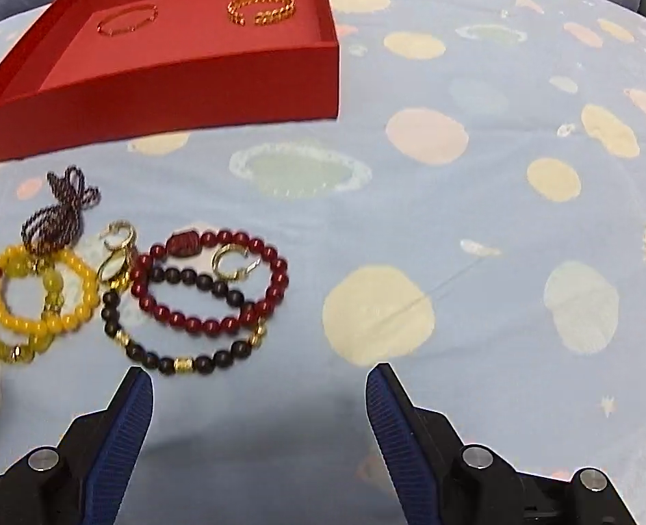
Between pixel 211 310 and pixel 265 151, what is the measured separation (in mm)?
96

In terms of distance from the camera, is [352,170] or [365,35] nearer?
[352,170]

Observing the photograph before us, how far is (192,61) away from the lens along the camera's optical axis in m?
0.191

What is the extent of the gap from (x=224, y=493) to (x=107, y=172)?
0.607ft

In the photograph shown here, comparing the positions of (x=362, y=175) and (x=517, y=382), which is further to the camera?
(x=362, y=175)

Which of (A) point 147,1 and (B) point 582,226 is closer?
(B) point 582,226

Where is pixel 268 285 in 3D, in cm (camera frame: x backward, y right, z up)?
(-18.3, -2.3, -1.0)

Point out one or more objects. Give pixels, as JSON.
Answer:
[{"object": "black bead bracelet", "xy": [189, 351]}, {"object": "dark red bead bracelet", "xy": [209, 283]}, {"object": "purple beaded strand", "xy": [62, 221]}]

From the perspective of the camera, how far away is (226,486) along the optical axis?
137mm

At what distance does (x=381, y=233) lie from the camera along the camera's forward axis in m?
0.197

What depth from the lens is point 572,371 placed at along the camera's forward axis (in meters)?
0.159

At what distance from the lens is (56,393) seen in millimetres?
152

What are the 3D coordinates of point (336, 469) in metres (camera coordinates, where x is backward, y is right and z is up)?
(-0.142, 0.007, -0.075)

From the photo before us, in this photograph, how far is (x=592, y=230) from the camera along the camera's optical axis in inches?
7.79

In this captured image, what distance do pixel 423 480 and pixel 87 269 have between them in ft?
0.574

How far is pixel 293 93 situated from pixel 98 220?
4.94 inches

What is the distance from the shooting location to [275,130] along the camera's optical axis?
9.19 inches

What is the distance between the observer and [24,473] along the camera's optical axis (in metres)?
0.060
